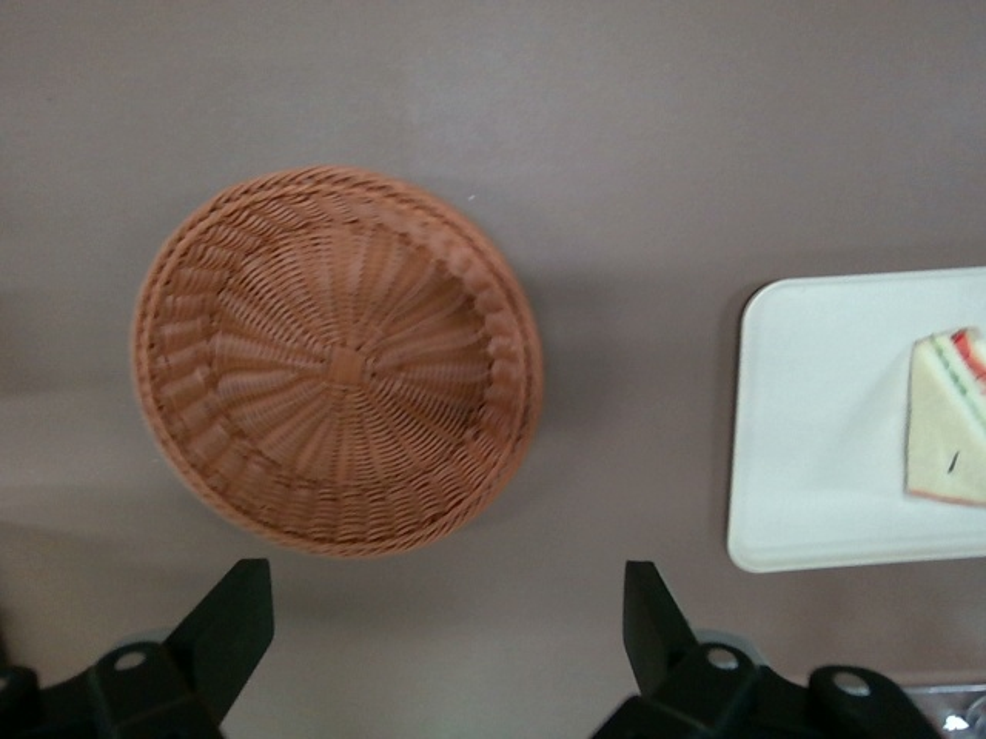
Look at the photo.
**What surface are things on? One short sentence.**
They are on a plain, smooth grey surface.

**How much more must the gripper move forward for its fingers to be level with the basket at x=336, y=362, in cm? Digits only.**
31.8

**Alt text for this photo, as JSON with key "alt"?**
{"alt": "Overhead view of an empty round wicker basket beside a white tray holding a sandwich wedge, with black gripper fingers at the bottom"}

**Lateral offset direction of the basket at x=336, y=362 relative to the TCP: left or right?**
left

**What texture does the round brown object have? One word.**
Woven

